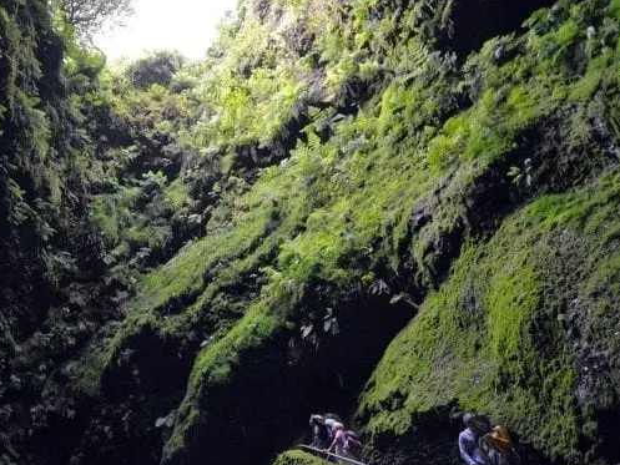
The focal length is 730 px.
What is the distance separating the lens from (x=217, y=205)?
14203 mm

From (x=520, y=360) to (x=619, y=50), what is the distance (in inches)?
137

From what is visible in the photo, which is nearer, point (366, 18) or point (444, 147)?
point (444, 147)

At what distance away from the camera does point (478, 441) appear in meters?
6.71

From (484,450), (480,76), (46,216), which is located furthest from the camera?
(46,216)

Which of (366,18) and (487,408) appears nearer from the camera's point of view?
(487,408)

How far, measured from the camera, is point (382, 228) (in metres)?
9.89

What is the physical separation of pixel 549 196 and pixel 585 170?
0.42 metres

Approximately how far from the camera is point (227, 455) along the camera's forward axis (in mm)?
9354

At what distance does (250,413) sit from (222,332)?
5.20 ft

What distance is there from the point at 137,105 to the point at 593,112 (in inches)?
466

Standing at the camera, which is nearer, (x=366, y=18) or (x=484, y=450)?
(x=484, y=450)

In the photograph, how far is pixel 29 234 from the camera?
12.2 meters

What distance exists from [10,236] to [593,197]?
868cm

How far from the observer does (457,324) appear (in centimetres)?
826

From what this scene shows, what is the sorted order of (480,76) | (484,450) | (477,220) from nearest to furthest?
(484,450) → (477,220) → (480,76)

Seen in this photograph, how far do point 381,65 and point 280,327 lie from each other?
5.33m

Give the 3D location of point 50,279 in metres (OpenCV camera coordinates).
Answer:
(-4.58, 0.84, 12.44)

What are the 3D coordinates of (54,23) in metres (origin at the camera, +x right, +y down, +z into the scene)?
(-5.04, -4.17, 13.96)

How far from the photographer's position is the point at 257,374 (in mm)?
9564

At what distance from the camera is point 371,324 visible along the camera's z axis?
9354 mm

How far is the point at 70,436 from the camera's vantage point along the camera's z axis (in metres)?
11.0

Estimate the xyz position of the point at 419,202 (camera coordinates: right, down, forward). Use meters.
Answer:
(1.33, -0.37, 9.60)
